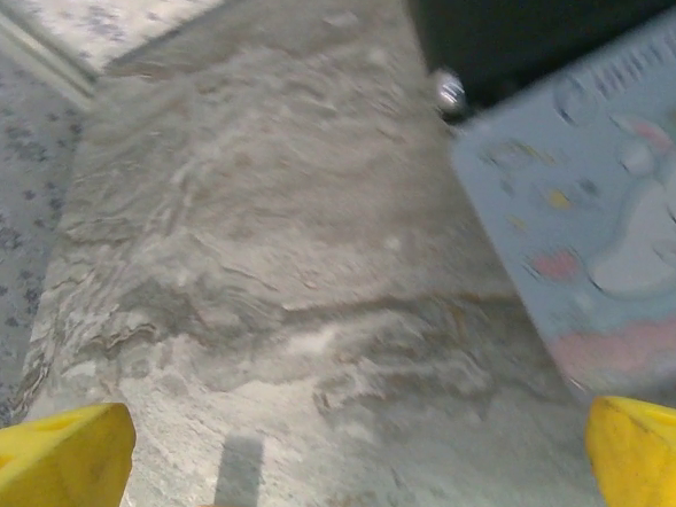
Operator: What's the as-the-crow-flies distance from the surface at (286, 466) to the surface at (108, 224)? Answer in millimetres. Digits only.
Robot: 301
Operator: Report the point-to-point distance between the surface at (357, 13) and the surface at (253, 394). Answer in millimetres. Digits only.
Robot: 329
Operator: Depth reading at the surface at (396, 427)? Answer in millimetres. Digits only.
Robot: 244
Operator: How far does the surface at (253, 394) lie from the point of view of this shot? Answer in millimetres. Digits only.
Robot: 292
